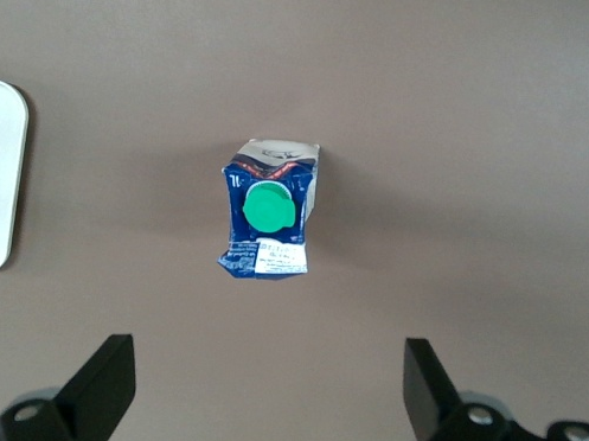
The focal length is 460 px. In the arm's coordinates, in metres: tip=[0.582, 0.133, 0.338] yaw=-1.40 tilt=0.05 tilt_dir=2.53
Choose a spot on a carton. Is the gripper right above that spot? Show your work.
Carton: at (269, 223)
Where the gripper would land: (292, 241)
Gap right in the picture ~ -0.014 m
Gap up in the picture ~ 0.014 m
Picture right, in the arm's axes = (cos(yaw), sin(yaw)) = (cos(-1.40), sin(-1.40)) = (0.170, -0.985)
Picture up, in the arm's axes = (-sin(yaw), cos(yaw)) = (0.985, 0.170)
Move = gap right * picture right + gap up * picture up = -0.014 * (0.170, -0.985) + 0.014 * (0.985, 0.170) = (0.011, 0.016) m
New position = tip + move = (0.582, 0.133) + (0.011, 0.016) = (0.593, 0.149) m
Length of the move = sqrt(0.011**2 + 0.016**2) = 0.019 m
Lined up (within 0.02 m)? 0.019 < 0.02, so yes
